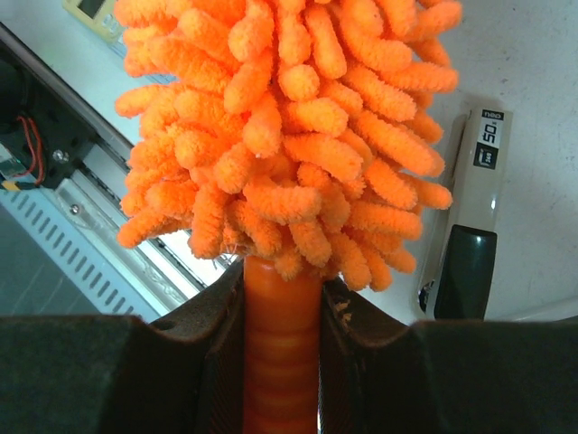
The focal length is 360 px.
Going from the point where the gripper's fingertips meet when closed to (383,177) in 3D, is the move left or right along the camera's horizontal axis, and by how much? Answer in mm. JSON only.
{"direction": "right", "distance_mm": 27}

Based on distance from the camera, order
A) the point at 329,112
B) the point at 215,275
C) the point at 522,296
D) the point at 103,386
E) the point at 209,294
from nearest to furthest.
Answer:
the point at 103,386 → the point at 329,112 → the point at 209,294 → the point at 522,296 → the point at 215,275

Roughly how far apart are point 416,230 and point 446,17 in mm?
57

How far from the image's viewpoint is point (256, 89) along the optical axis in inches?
3.22

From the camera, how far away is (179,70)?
82mm

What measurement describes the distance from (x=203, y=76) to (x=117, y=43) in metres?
0.28

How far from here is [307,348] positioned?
0.346 feet

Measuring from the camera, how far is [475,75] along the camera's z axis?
25.9 cm

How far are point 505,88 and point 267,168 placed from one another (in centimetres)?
24.6

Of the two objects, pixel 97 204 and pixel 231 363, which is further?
pixel 97 204

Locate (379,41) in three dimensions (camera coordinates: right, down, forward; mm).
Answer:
(22, -44, 87)

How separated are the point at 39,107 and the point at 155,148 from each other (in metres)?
0.32

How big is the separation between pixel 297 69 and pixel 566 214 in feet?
0.82

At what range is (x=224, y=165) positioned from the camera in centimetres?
7.9

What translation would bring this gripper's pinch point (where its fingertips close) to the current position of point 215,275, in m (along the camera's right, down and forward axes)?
(-0.059, 0.028, 0.150)

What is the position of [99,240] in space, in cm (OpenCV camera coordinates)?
(-17.1, 1.7, 32.2)

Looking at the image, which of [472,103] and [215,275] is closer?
[472,103]

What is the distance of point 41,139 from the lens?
328 millimetres

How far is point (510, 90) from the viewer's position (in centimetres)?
25.3

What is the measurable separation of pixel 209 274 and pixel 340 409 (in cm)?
24.4

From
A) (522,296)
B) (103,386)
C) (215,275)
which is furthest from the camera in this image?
(215,275)

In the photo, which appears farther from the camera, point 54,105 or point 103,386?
point 54,105

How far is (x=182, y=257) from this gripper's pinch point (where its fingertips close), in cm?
18.1

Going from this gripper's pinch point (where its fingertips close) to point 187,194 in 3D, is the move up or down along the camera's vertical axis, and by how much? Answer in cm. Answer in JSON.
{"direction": "up", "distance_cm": 2.4}

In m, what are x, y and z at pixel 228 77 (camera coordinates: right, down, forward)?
(-0.014, -0.034, 0.084)

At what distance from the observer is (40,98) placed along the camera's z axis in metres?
0.33

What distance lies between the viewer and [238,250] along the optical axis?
0.10 meters
